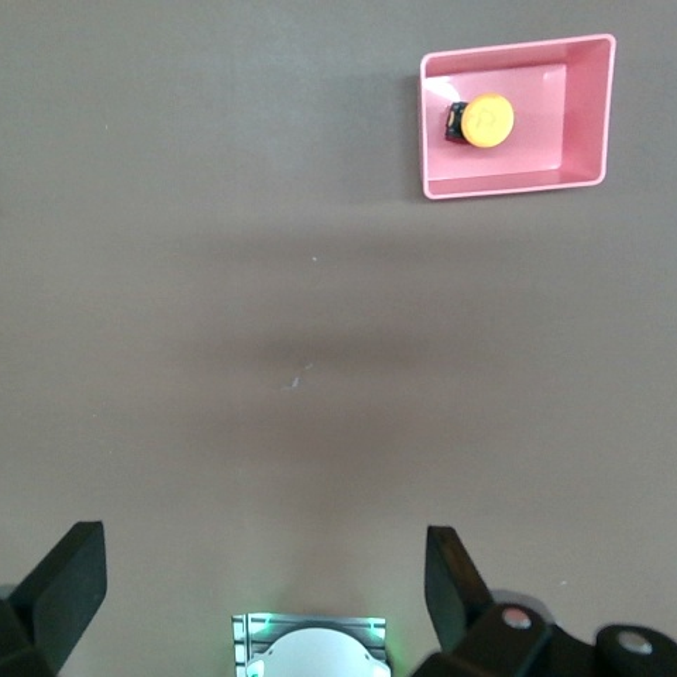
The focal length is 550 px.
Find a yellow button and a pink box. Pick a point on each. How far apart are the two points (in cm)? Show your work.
Yellow button: at (487, 126), depth ≈ 41.5 cm
Pink box: at (554, 81), depth ≈ 47.7 cm
Offset in the image plane ≈ 10.3 cm
Depth offset = 47.7 − 41.5 = 6.2 cm
Distance = √(offset in the image plane² + depth offset²) = √(10.3² + 6.2²) = 12.0 cm
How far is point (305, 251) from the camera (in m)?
0.538
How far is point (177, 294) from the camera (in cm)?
55.9
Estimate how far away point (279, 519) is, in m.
0.649
